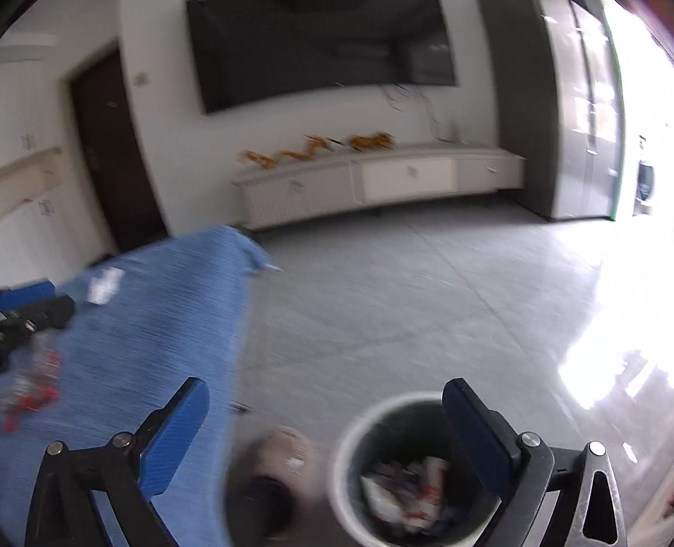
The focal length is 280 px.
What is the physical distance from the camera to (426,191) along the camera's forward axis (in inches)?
60.14

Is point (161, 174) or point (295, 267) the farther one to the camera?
point (161, 174)

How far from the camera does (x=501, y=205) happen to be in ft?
5.570

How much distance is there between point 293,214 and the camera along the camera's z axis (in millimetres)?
1464

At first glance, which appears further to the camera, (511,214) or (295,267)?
(511,214)

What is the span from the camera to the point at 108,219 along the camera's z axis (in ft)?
6.521

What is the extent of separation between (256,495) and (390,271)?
37.06 inches

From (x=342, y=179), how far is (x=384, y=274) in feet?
1.963

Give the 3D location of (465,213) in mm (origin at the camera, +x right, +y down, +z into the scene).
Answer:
(809, -392, 1612)

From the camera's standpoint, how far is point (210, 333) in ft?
0.945

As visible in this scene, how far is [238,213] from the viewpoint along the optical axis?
1.669m

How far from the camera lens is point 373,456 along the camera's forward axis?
1.209ft

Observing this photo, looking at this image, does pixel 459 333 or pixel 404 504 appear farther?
pixel 459 333

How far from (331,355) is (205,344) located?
22.29 inches

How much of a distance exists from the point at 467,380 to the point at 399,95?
162.0 centimetres

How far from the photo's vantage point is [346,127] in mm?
1508

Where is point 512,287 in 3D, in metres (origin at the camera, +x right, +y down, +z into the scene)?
(0.695, 0.039, 0.949)

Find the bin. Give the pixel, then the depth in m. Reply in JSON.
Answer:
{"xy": [349, 507], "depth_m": 0.252}
